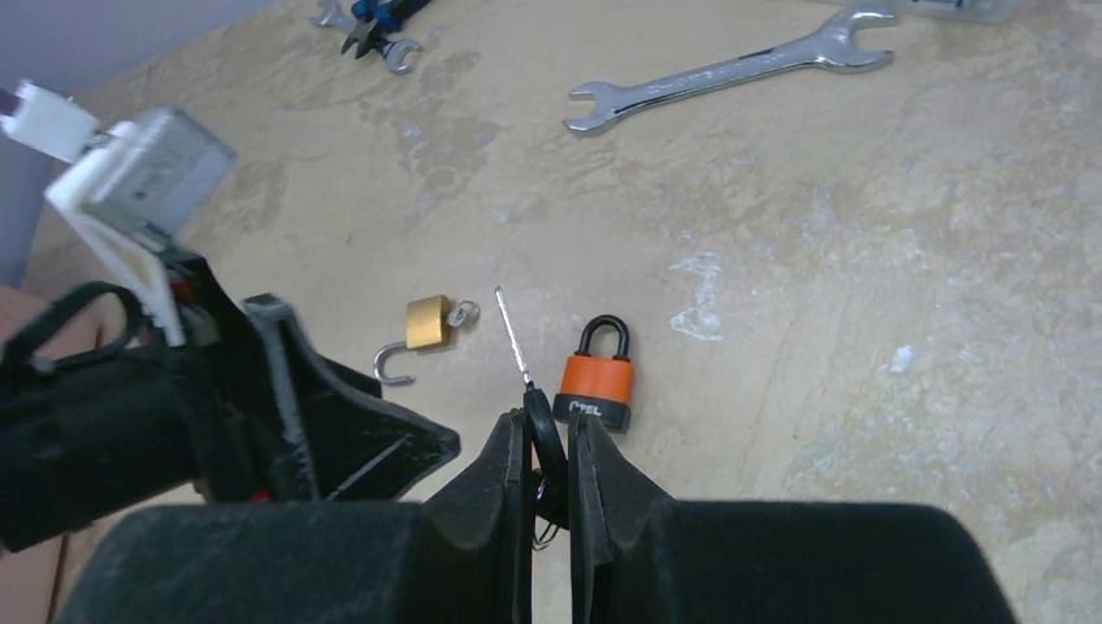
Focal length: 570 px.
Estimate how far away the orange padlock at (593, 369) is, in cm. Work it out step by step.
Actual size ≈ 4.2 cm
Endpoints: (566, 364), (631, 377)
Apparent size = √((631 - 566)² + (377 - 364)²) = 66 px
Depth = focal length × actual size / apparent size = 570 × 4.2 / 66 = 36.3 cm
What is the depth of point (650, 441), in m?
0.342
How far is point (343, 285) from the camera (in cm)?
46.6
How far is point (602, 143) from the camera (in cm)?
41.6
